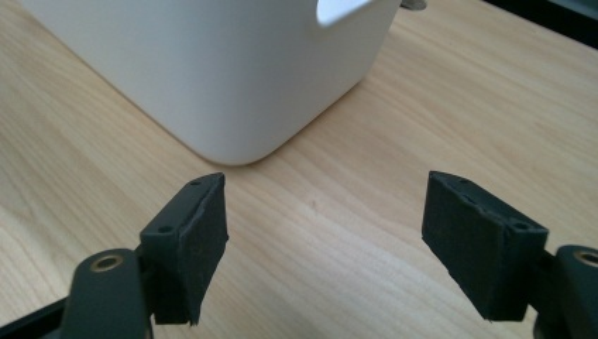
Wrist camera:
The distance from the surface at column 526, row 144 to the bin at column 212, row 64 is 240 mm.
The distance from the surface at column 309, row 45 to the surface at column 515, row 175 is 177 mm.
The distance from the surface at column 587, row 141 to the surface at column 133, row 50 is 335 mm.
